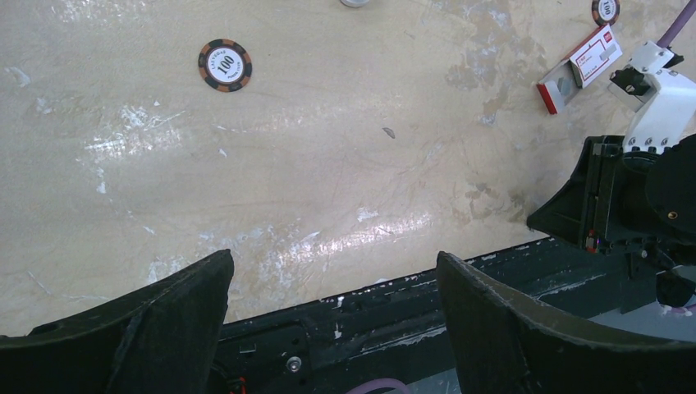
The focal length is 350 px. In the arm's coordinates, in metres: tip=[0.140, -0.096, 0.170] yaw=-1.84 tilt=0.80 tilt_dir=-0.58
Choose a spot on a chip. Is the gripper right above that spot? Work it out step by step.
Chip: pixel (223, 57)
Spot straight below the gripper: (284, 211)
Offset right in the image: about -0.046 m
Offset up in the image: about 0.123 m
Image right, in the arm's axes = (cos(yaw), sin(yaw)) = (cos(-1.84), sin(-1.84)) = (-0.266, -0.964)
Image up, in the arm's axes = (-sin(yaw), cos(yaw)) = (0.964, -0.266)
Move = offset right * image right + offset up * image up = -0.046 * (-0.266, -0.964) + 0.123 * (0.964, -0.266) = (0.131, 0.012) m
New position = tip + move = (0.140, -0.096) + (0.131, 0.012) = (0.271, -0.084) m
Length of the move = sqrt(0.131^2 + 0.012^2) = 0.132 m
Lined up (within 0.02 m)? 0.132 >= 0.02, so no
